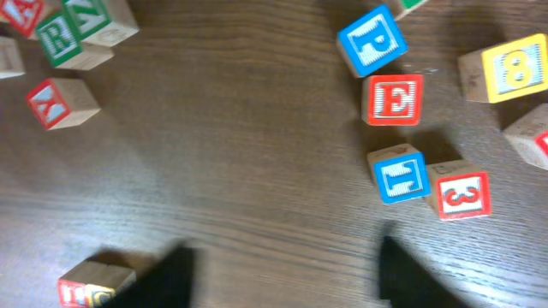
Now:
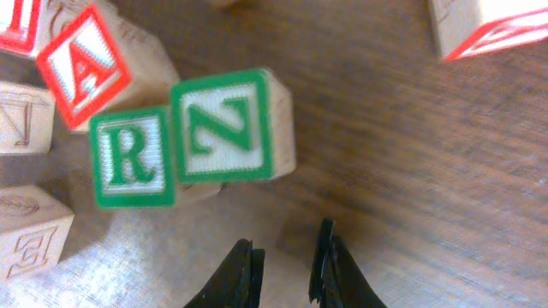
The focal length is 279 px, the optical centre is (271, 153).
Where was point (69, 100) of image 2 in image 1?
[21, 24]
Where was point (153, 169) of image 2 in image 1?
[68, 39]
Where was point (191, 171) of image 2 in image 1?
[83, 33]
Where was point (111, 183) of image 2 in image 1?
[55, 53]
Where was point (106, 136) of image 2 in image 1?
[44, 33]
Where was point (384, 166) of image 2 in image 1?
[171, 12]
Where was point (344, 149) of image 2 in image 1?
[154, 11]
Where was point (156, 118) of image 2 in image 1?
[60, 16]
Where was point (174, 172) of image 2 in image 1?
[77, 36]
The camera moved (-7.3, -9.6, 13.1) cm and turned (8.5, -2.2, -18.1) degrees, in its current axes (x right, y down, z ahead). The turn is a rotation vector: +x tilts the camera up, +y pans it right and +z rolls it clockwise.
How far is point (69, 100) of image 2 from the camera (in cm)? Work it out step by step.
Same point in image 1: (21, 24)
Lens distortion: small
Without the rotation = (21, 24) rotated by (-8.5, 2.2, 18.1) degrees = (97, 12)
Disparity in y = 12 - 100 = -88 px
Pixels from centre = 12 - 153 = -141 px
Depth = (focal length × move down - pixels from centre × move ahead) / disparity = (279 × (-9.6) - (-141) × 13.1) / (-88) = (-2678.4 - (-1847.1)) / (-88) = -831.3 / (-88) = 9.4 cm
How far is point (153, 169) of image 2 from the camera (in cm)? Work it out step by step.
Same point in image 1: (68, 39)
Lens distortion: small
Without the rotation = (68, 39) rotated by (-8.5, 2.2, 18.1) degrees = (130, 36)
Disparity in y = 36 - 169 = -133 px
Pixels from centre = 36 - 153 = -117 px
Depth = (focal length × move down - pixels from centre × move ahead) / disparity = (279 × (-9.6) - (-117) × 13.1) / (-133) = (-2678.4 - (-1532.7)) / (-133) = -1145.7 / (-133) = 8.6 cm
